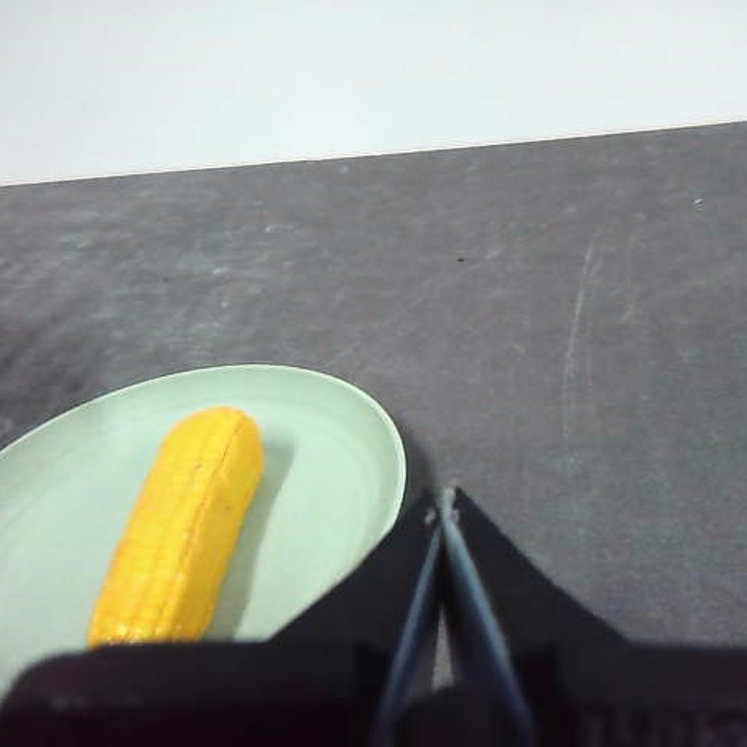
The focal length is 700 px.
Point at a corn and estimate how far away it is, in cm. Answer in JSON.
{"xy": [167, 575], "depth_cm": 24.0}
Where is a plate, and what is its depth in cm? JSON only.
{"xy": [28, 529], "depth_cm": 31.3}
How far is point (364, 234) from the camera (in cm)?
57.8
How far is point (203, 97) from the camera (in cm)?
74.5
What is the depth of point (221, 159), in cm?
78.4
